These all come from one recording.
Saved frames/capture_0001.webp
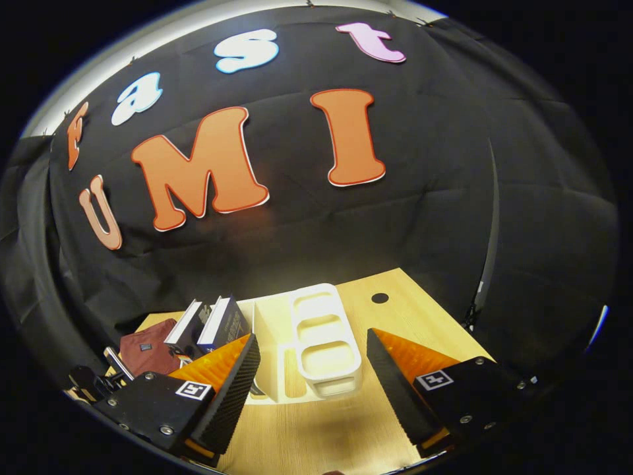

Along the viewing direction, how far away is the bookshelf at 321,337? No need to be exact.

342 millimetres

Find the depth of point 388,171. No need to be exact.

560 millimetres

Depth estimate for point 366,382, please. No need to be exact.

344 millimetres

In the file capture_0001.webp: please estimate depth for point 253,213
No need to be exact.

550 millimetres

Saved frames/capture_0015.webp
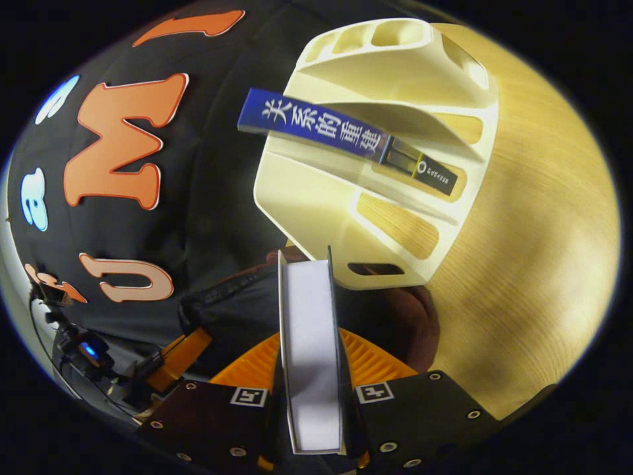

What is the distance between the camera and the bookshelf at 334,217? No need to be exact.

369 millimetres

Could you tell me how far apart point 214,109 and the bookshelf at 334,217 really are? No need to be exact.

378 millimetres

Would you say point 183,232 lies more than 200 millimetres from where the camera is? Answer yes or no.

yes

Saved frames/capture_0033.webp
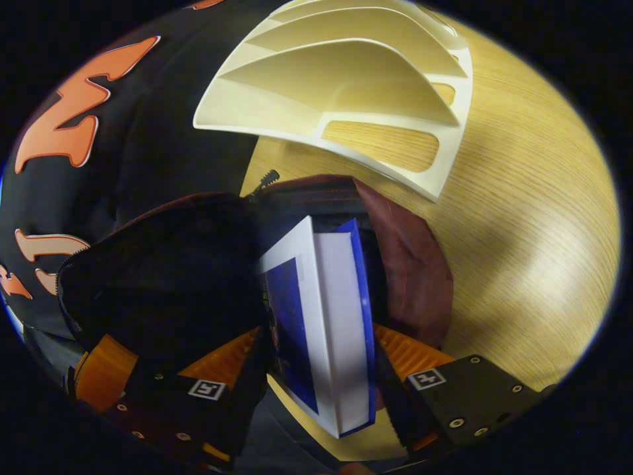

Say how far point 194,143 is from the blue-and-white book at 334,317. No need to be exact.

480 millimetres

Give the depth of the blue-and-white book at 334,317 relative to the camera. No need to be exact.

82 millimetres

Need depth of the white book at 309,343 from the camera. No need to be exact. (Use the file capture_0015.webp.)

101 millimetres

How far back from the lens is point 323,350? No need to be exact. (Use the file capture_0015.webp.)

99 millimetres

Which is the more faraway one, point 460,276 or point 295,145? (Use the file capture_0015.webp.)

point 295,145

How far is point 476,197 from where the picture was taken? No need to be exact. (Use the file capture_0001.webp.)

628 millimetres

